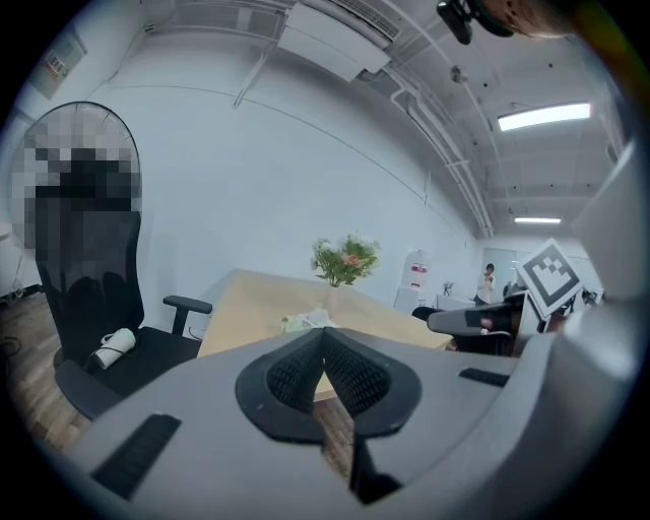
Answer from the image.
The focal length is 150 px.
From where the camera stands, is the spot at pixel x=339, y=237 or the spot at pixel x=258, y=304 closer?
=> The spot at pixel x=258, y=304.
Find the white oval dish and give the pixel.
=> Not in this picture.
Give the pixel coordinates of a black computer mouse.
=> Not in view.
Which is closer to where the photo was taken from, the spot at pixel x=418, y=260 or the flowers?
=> The flowers.
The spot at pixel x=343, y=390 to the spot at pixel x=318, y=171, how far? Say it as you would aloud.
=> One hundred thirty-nine centimetres.
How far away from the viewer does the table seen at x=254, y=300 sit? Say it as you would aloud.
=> Fifty-six centimetres.
